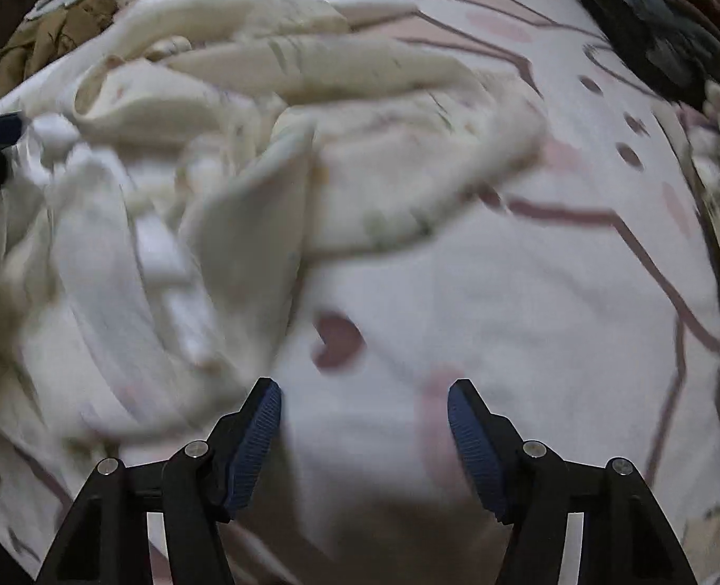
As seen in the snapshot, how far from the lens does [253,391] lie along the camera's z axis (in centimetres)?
10.4

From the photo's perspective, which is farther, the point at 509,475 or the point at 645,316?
the point at 645,316

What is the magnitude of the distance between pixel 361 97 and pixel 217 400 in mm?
166

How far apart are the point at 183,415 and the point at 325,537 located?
73 mm

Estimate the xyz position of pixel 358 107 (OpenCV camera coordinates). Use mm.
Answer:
(-1, -104, 162)

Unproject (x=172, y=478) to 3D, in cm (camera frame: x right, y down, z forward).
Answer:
(-4.6, 4.5, 6.0)

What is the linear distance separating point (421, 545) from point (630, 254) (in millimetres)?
181

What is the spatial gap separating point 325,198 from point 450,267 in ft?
0.21

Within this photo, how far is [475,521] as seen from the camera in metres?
0.10

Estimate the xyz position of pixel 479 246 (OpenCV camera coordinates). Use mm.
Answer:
(52, -21, 136)

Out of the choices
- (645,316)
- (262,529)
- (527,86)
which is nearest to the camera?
(262,529)

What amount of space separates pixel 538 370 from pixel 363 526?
0.10m

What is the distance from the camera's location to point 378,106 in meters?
0.16

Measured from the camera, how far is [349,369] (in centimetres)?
12.1

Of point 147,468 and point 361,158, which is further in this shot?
point 361,158

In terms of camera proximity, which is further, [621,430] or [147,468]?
[621,430]

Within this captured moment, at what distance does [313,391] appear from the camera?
118 mm

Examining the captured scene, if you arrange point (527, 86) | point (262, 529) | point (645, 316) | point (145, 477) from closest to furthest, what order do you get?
1. point (145, 477)
2. point (262, 529)
3. point (645, 316)
4. point (527, 86)

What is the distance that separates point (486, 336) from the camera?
12.4 cm

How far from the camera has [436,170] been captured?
0.487 ft

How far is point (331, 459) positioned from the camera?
0.11 meters

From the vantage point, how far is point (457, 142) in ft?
0.51
